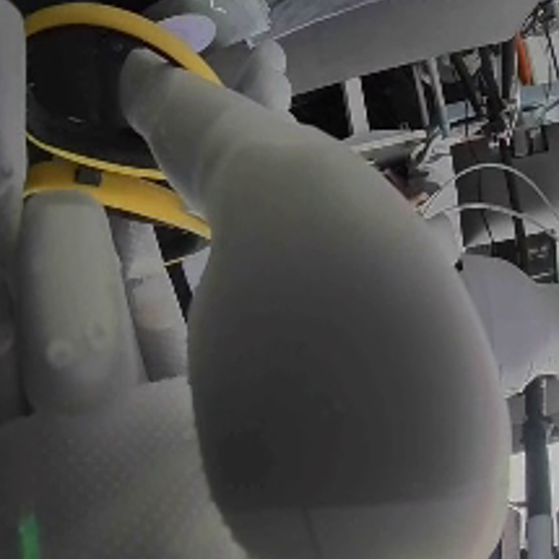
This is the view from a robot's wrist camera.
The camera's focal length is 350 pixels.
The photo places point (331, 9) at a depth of 15.0 inches.
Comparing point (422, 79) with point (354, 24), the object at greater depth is point (422, 79).
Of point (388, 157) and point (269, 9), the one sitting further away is point (388, 157).
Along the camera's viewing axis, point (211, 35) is 13.2 inches out.
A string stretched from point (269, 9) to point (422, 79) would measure 58.9 inches.
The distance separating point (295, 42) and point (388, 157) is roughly 45.8 inches.
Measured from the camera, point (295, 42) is 18.4 inches away.
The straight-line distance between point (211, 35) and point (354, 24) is 8.9 inches.
